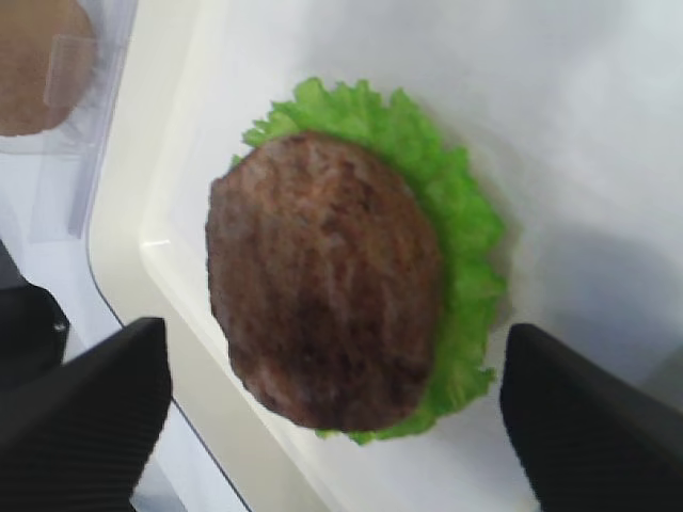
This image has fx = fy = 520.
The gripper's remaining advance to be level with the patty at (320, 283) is 2.1 cm.
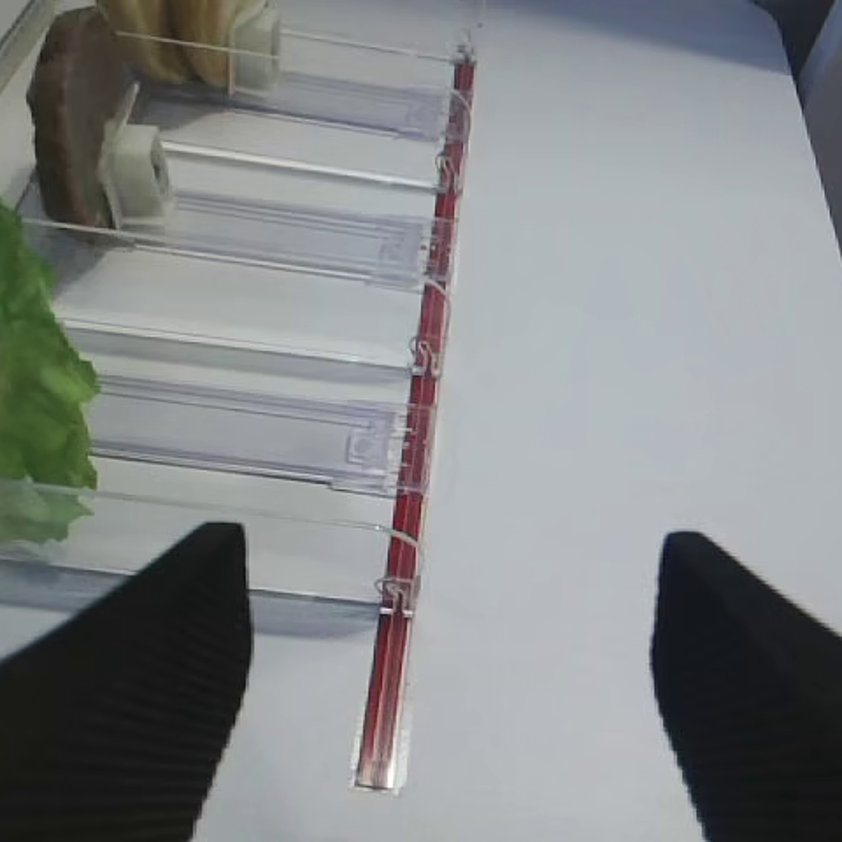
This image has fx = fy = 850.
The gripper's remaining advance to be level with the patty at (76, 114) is 22.5 cm.
